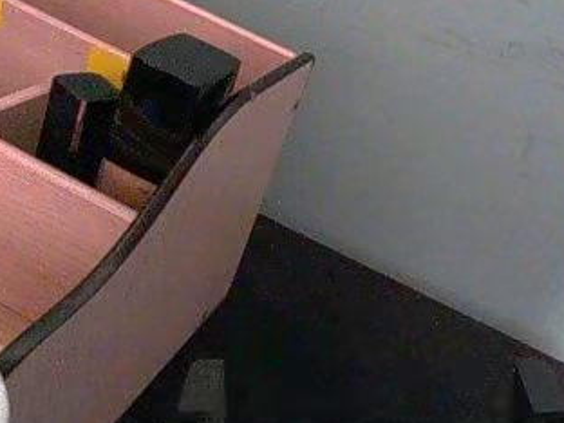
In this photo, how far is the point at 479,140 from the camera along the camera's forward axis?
0.395m

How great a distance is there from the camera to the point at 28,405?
0.198 m

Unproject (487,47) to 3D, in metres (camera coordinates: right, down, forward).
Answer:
(0.111, -0.089, 0.373)

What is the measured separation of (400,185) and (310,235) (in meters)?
0.072

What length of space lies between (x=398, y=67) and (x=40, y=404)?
0.267m

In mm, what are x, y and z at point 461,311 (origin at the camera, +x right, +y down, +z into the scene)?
(113, 63, 445)

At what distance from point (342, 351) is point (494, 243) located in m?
0.120

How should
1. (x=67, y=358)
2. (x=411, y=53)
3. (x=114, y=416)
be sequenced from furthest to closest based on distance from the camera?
(x=411, y=53), (x=114, y=416), (x=67, y=358)

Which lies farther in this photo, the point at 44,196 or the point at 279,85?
the point at 279,85

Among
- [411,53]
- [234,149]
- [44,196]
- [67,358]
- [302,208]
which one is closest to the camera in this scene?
[67,358]

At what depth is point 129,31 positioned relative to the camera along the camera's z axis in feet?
1.076

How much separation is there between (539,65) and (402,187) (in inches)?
4.21

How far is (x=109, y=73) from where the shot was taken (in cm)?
27.8

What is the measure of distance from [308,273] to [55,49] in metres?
0.193

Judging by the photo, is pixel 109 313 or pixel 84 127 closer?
pixel 109 313

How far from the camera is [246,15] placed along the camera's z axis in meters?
0.414

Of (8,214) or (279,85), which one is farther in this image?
(279,85)

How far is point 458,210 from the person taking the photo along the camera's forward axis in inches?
16.45

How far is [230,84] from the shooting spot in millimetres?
249

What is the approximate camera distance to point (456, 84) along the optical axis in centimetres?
38.7

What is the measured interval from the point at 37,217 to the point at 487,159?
25.6cm

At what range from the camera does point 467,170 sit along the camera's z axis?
40.6cm

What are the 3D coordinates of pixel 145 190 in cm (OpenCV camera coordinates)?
(-4.6, -0.7, 24.5)
